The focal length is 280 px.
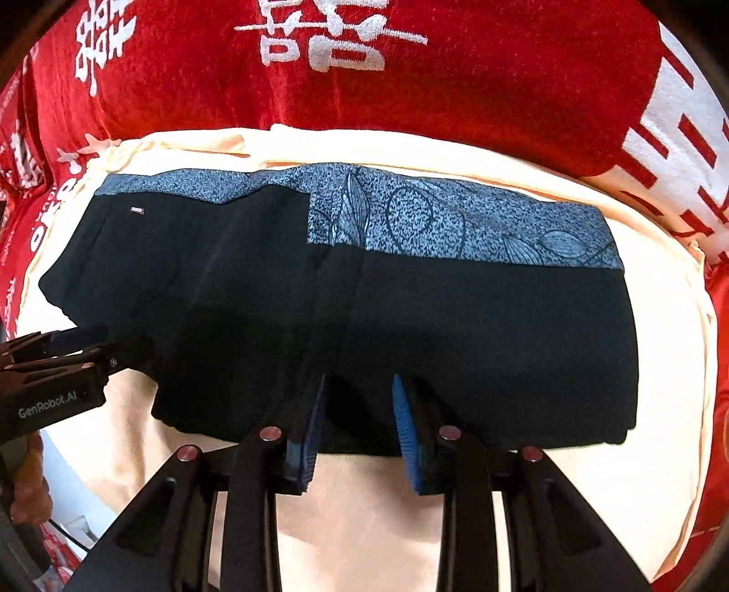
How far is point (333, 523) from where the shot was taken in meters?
0.139

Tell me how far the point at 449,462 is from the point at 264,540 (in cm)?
5.3

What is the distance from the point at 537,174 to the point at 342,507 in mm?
306

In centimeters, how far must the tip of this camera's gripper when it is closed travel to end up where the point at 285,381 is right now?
5.2

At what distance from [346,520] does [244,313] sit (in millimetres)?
152

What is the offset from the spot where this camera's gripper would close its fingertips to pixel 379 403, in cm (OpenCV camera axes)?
(1.1, 1.3, 1.3)

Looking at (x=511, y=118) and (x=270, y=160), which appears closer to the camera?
(x=511, y=118)

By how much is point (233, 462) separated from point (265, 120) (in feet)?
1.028

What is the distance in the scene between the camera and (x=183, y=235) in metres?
0.215

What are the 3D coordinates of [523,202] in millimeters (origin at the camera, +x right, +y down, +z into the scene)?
(110, -71, 152)

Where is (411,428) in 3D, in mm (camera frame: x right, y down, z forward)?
(17, 37, 81)

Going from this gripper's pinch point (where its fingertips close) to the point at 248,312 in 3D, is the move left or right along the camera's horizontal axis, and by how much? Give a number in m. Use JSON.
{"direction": "left", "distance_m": 0.074}

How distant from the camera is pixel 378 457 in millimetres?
149

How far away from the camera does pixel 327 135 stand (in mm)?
239

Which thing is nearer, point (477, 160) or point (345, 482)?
point (345, 482)

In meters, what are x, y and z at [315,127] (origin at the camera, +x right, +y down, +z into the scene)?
(-0.043, -0.187, 0.242)

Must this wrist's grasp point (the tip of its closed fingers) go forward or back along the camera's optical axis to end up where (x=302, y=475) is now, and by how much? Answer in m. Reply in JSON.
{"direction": "back", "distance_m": 0.063}

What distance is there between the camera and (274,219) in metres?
0.195

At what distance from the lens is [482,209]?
0.155m

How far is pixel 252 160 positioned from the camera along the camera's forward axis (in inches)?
10.47

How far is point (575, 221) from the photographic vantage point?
14.2 cm

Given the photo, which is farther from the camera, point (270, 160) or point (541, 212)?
point (270, 160)

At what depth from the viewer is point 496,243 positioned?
15.0 centimetres

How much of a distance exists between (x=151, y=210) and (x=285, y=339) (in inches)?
8.58

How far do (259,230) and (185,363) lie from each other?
11.2 cm
